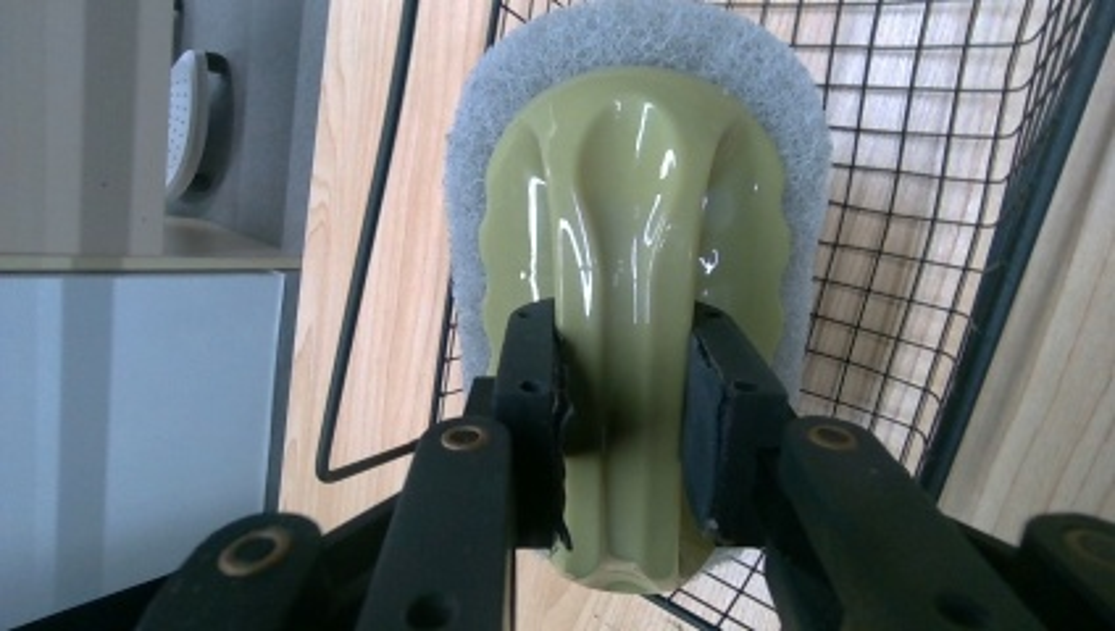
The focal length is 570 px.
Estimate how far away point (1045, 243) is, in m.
0.166
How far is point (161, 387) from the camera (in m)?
1.180
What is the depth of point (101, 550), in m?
1.178
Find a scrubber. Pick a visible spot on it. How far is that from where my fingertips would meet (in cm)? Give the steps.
Where the fingertips would meet: at (606, 353), depth ≈ 11.4 cm
Scrubber: at (637, 169), depth ≈ 8.6 cm
Forward = object depth - fingertip depth = 8.6 - 11.4 = -2.8 cm
Right of the fingertips ≈ 0.2 cm
Down from the fingertips ≈ -3.0 cm
Distance = √(forward² + right² + down²) = √((-2.8)² + 0.2² + (-3.0)²) = 4.1 cm
